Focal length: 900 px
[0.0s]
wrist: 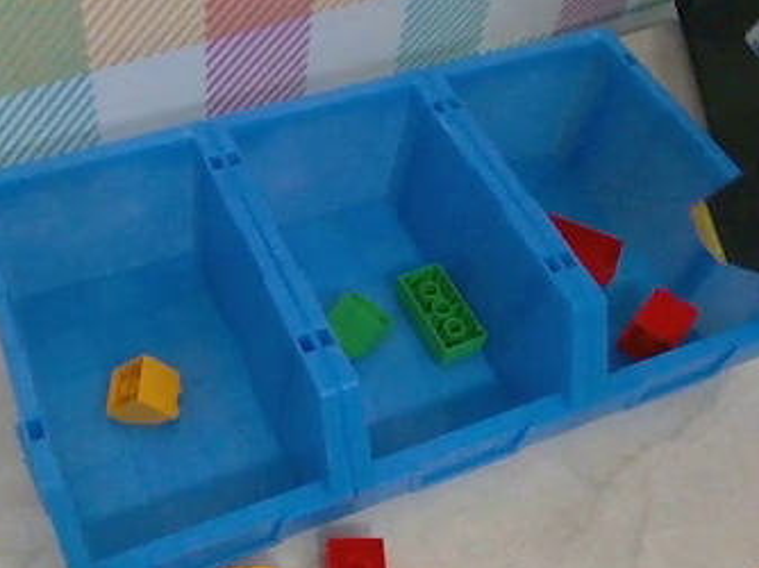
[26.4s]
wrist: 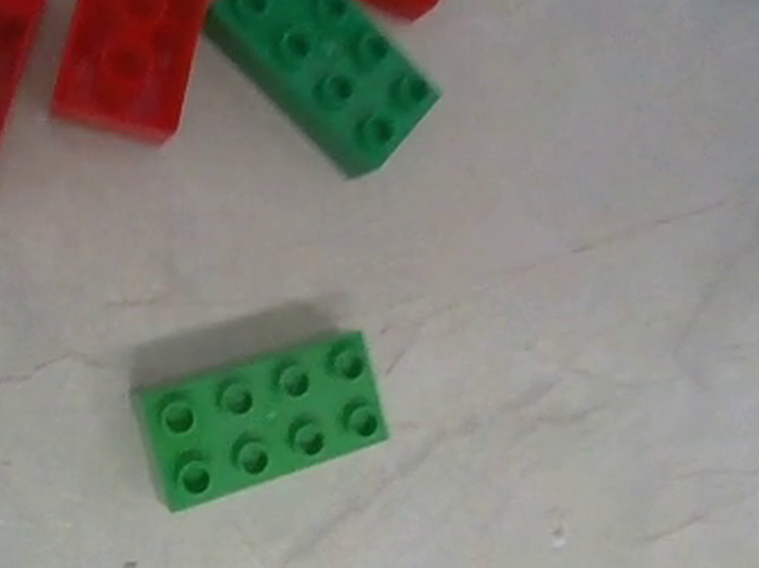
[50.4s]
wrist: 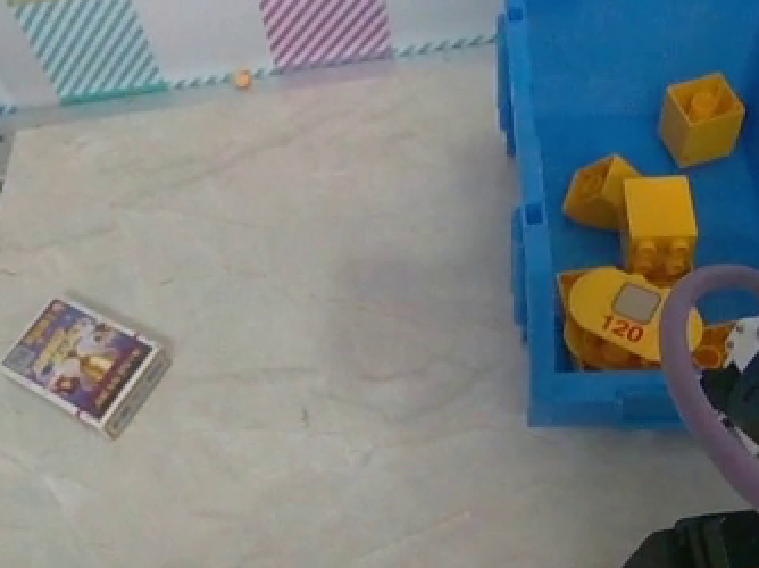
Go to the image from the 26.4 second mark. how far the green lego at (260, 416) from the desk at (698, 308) 164 millimetres
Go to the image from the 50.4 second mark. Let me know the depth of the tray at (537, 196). 411 millimetres
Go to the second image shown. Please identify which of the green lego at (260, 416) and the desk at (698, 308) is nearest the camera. the green lego
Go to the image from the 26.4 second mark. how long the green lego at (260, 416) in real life 63 millimetres
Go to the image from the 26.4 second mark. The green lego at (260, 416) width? 31 millimetres
